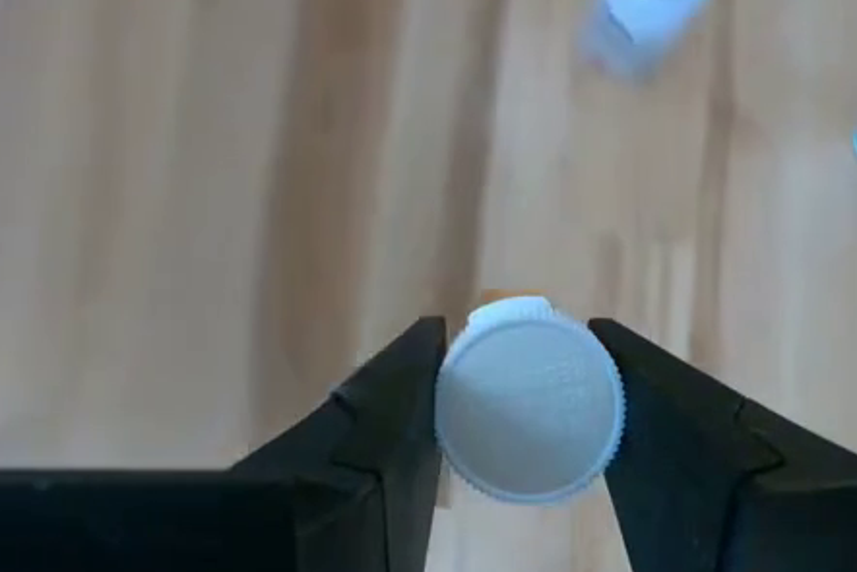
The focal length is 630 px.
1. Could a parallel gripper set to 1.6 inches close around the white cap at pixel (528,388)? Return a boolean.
true
